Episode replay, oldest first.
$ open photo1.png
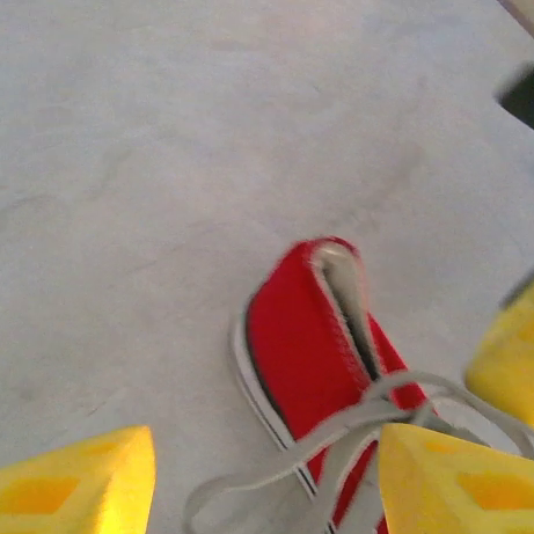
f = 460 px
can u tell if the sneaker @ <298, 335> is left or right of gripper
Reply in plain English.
With respect to the fingers, the sneaker @ <298, 335> is located on the right.
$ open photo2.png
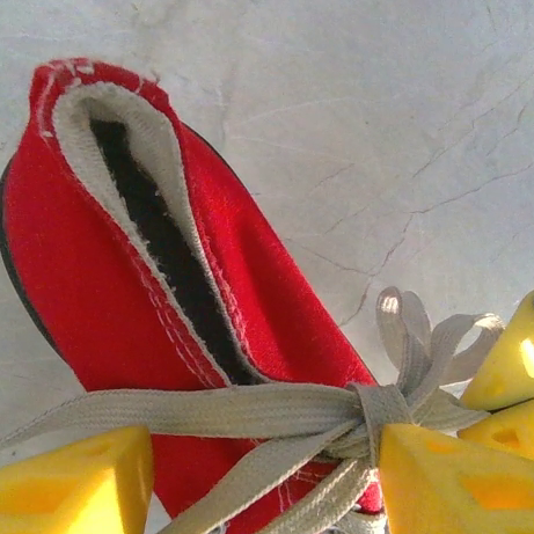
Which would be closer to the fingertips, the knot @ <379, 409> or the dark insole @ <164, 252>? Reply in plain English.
Of the knot @ <379, 409> and the dark insole @ <164, 252>, the manipulator's fingertips sit nearer to the knot.
